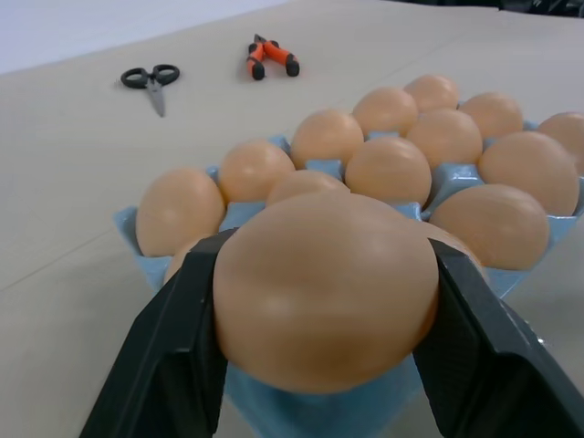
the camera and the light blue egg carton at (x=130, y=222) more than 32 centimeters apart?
no
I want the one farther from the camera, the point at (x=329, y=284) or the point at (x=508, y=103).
the point at (x=508, y=103)
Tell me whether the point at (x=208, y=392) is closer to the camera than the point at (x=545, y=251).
yes
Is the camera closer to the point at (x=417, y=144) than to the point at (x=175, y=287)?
no
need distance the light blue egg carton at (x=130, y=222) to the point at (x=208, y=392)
roughly 11.2 centimeters
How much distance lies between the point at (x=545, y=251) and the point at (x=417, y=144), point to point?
roughly 7.2 centimeters
